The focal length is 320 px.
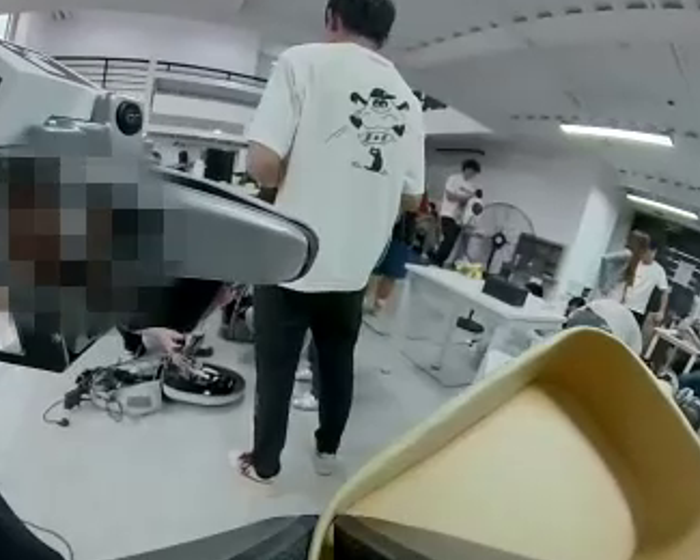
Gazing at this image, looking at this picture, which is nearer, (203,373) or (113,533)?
(113,533)

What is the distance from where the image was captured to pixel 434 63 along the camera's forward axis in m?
3.593

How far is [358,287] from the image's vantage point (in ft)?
3.207

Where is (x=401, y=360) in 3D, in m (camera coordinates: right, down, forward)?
(0.425, 0.646, 2.558)

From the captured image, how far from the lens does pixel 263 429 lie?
0.983 metres

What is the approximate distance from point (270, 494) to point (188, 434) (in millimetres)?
493

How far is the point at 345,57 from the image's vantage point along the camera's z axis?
32.56 inches

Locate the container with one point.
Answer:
[556, 466]

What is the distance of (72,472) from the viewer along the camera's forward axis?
2.880ft

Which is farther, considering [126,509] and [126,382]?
[126,382]

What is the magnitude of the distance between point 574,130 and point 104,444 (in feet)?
16.017

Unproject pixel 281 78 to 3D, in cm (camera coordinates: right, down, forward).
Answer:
(-17.1, -53.1, 80.0)

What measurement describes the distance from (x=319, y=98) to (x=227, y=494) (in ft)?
4.432

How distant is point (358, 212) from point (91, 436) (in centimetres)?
145.0

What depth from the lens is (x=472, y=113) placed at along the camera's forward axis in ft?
15.634

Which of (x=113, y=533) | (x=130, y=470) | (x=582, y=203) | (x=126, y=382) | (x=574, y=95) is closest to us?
(x=113, y=533)

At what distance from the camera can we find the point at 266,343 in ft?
3.105

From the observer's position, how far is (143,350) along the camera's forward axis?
1650 millimetres
